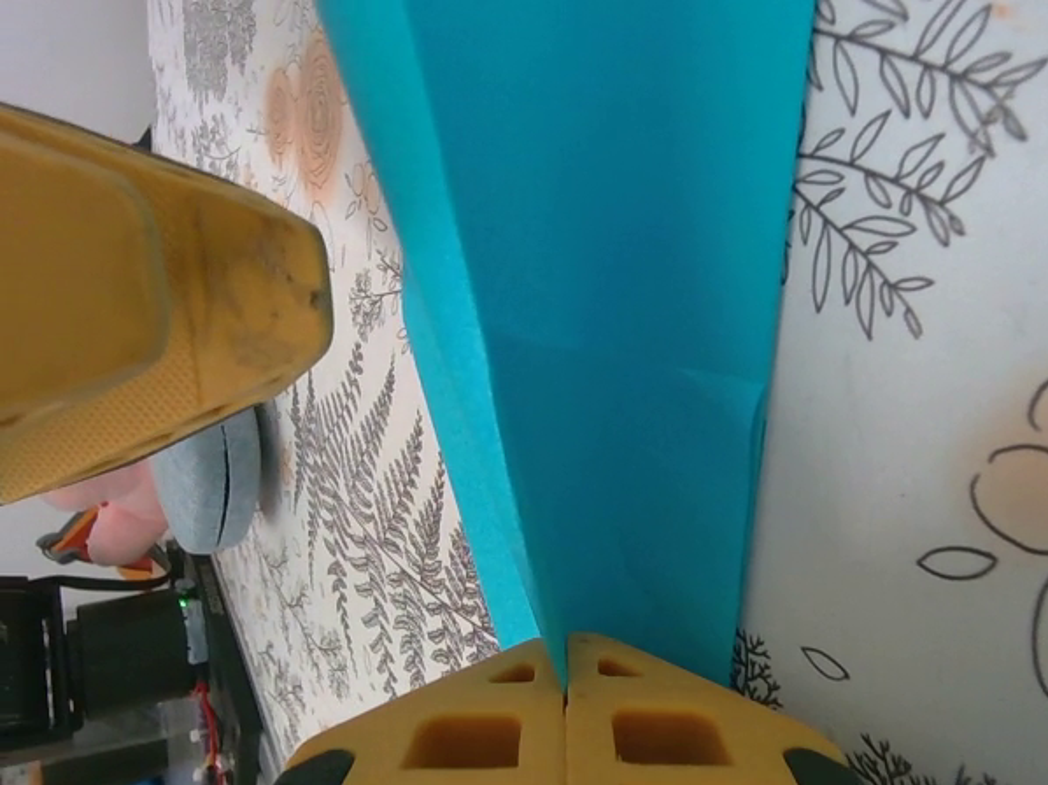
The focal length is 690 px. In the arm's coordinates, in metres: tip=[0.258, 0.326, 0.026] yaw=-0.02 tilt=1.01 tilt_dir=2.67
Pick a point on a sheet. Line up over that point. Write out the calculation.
Sheet: pixel (614, 263)
Where the gripper would land: (637, 648)
Offset right in the picture ≈ 0.014 m, ignoring height (the point only appears left of the landing spot because of the viewpoint)
Offset up in the picture ≈ 0.052 m
Picture right, in the arm's axes = (cos(yaw), sin(yaw)) = (cos(-0.02), sin(-0.02)) = (1.000, -0.020)
Picture up, in the arm's axes = (-sin(yaw), cos(yaw)) = (0.020, 1.000)
Move = offset right × picture right + offset up × picture up = 0.014 × (1.000, -0.020) + 0.052 × (0.020, 1.000) = (0.015, 0.052) m
Goal = tip + move = (0.258, 0.326) + (0.015, 0.052) = (0.273, 0.378) m
Length of the move = √(0.015² + 0.052²) = 0.054 m
Lined up before moving (within 0.02 m)? 0.054 ≥ 0.02, so no
